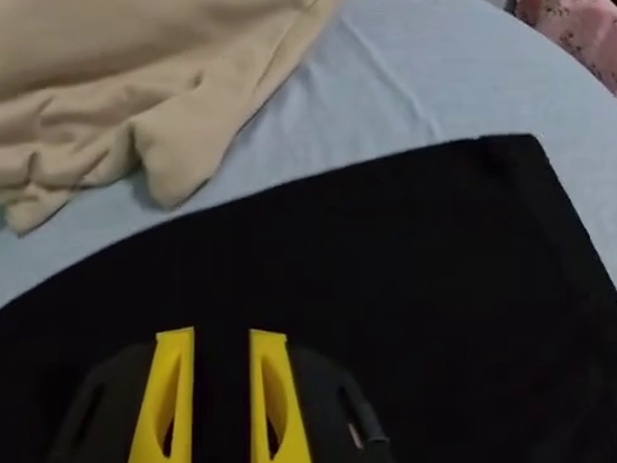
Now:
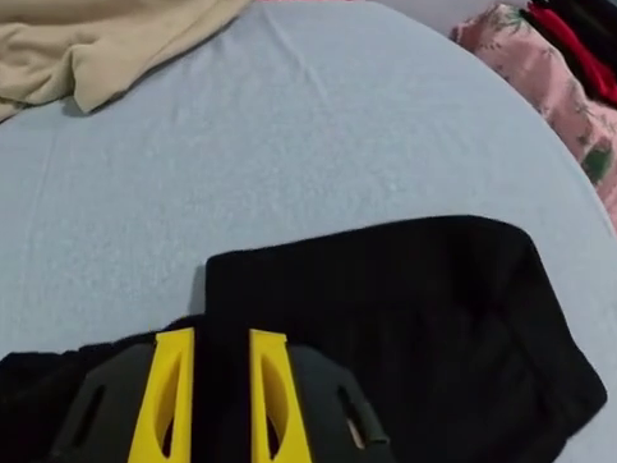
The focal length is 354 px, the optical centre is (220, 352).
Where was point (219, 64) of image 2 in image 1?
[317, 113]
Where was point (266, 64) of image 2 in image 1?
[377, 113]
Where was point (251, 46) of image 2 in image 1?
[348, 80]
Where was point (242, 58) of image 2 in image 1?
[344, 102]
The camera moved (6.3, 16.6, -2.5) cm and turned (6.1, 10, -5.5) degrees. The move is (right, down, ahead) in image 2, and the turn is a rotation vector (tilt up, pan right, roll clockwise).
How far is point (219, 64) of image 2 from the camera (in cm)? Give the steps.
Same point in image 1: (317, 113)
Lens distortion: too large to triangulate
Estimated depth ≈ 35.5 cm
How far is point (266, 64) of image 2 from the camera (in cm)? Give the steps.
Same point in image 1: (377, 113)
Lens distortion: too large to triangulate
Estimated depth ≈ 34.8 cm
